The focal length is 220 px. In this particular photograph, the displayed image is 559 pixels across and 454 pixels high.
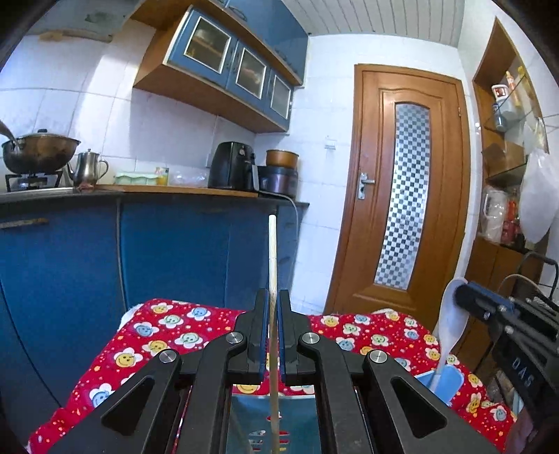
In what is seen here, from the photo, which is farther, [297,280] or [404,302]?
[297,280]

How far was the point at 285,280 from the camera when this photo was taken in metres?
1.516

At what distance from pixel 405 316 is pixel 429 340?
99 millimetres

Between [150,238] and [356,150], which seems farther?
[356,150]

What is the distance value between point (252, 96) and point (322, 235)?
40.22 inches

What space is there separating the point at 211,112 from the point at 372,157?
1.086m

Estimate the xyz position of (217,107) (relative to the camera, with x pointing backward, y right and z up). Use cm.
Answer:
(-107.7, -34.0, 78.6)

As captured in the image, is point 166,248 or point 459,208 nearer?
point 166,248

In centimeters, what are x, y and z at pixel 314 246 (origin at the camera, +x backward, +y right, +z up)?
(-152.6, 28.1, -4.8)

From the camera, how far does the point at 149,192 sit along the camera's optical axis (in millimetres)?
503

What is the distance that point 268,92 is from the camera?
1.156 meters

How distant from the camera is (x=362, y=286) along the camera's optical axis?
4.535ft

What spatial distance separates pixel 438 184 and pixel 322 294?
1.139 metres

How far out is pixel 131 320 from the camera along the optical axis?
278 mm

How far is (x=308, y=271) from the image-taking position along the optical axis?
1567 mm

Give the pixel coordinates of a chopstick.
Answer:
[273, 265]

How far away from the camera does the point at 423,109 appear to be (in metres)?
1.011

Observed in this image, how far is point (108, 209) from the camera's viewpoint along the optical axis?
417mm

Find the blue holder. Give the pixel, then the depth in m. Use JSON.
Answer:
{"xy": [245, 419], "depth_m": 0.101}
